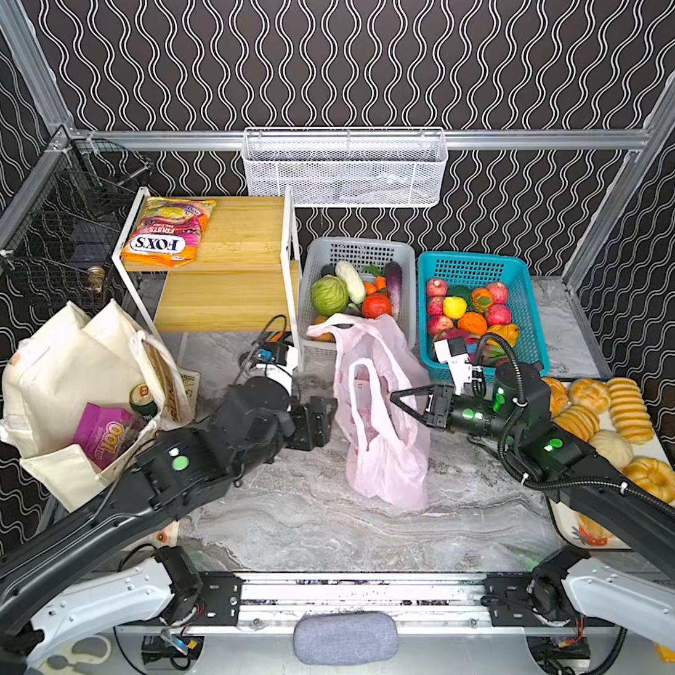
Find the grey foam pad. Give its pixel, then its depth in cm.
(319, 637), 70.1 cm
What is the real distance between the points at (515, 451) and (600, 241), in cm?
77.2
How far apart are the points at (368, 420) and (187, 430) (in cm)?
23.8
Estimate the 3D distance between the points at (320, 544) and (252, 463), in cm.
36.7
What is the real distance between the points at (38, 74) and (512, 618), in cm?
124.6
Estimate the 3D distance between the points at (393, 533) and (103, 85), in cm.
100.5
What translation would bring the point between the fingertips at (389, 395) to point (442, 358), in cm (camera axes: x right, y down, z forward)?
7.9, -6.0, -2.5
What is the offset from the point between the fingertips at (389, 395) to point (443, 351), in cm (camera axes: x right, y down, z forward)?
7.9, -7.2, -2.7
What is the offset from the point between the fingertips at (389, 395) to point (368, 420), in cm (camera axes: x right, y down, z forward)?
-4.4, 1.8, -11.3
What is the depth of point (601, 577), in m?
0.609
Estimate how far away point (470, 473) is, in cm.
90.0
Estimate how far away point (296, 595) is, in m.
0.778
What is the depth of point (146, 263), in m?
0.779
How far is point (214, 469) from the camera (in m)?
0.492
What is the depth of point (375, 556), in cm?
80.6
